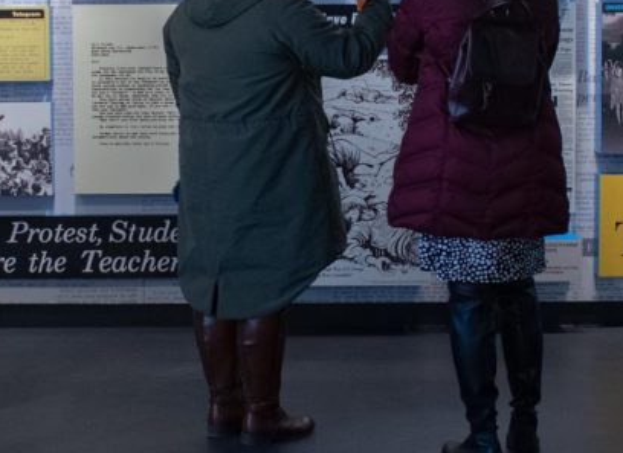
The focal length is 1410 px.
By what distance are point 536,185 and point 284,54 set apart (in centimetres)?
73

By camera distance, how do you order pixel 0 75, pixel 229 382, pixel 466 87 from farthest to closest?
1. pixel 0 75
2. pixel 229 382
3. pixel 466 87

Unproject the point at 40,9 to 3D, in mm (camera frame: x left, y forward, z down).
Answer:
(980, 5069, -784)

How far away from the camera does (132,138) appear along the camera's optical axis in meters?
5.11

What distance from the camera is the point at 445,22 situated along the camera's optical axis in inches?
130

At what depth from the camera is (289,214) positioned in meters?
3.60

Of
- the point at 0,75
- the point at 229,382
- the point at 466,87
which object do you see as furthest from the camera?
the point at 0,75

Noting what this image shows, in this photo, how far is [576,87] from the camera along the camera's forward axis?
5078mm

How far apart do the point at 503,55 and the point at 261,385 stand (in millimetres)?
1131

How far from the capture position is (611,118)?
5052 mm

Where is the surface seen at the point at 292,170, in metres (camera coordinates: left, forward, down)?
(0.05, 3.60, -0.14)

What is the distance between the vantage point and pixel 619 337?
4.98 m

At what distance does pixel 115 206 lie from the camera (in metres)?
5.19

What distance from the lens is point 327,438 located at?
383 cm

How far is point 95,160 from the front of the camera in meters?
5.13

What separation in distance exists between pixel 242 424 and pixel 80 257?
1537 mm

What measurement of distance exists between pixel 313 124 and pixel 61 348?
5.50 ft

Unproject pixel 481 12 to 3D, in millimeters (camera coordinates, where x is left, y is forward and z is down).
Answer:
(-397, 3246, -497)

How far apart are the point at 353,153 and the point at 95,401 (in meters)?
1.43

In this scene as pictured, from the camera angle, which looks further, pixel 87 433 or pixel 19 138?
pixel 19 138

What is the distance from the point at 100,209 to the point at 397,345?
3.95 feet

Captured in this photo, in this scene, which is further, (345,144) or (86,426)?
(345,144)
